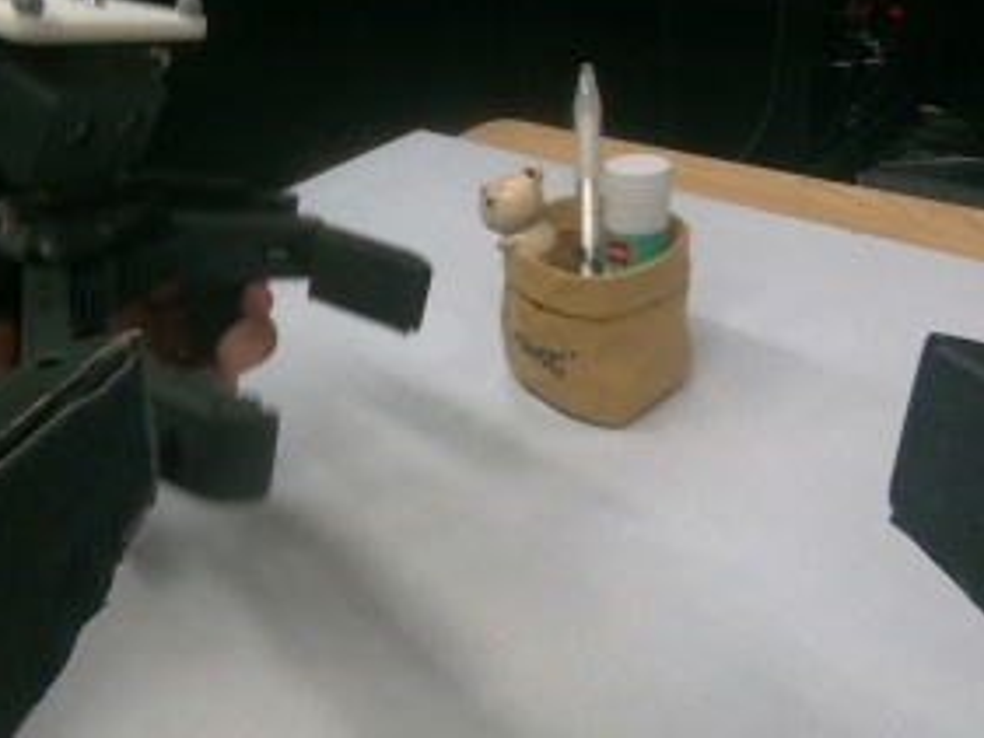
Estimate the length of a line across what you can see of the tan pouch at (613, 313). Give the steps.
Physical span ≈ 7.6 cm
Opposite edges: (502, 313), (684, 313)
Span in pixels = 684 − 502 = 182 px
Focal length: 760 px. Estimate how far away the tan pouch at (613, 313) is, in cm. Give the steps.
Depth = focal length × physical span ÷ span in pixels = 760 × 7.6 ÷ 182 = 31.7 cm
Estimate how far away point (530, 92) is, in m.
1.662
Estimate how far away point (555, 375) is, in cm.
32.5
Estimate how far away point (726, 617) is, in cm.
24.3
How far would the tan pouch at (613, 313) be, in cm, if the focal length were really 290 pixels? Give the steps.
Depth = focal length × physical span ÷ span in pixels = 290 × 7.6 ÷ 182 = 12.1 cm
